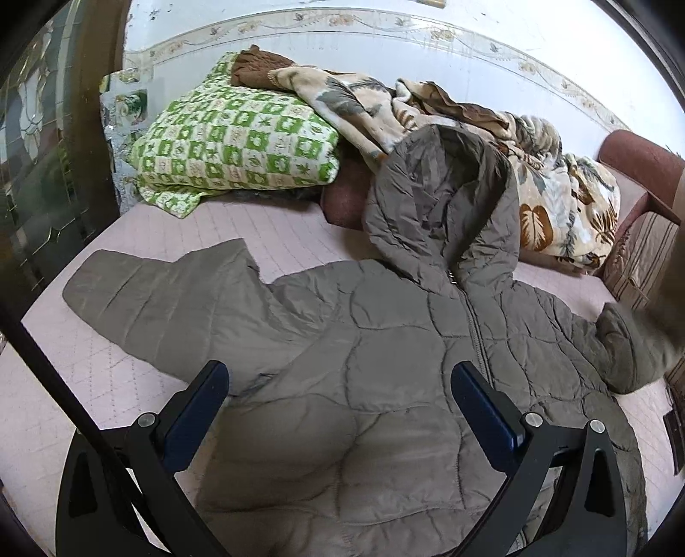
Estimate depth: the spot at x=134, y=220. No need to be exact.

The distance from the camera to the spot at x=134, y=220 is 468 mm.

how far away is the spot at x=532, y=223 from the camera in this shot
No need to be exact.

Looking through the camera, the spot at x=532, y=223 is about 463 mm away.

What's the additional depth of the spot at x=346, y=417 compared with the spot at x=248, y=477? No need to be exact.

Relative to the camera, the spot at x=346, y=417 is deeper than the spot at x=248, y=477 by 54 mm.

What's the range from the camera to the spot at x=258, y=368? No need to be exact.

The distance from the camera to the spot at x=258, y=368 comes out to 214 mm.

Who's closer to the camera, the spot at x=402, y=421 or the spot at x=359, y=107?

Between the spot at x=402, y=421 and the spot at x=359, y=107, the one that comes first in depth is the spot at x=402, y=421.

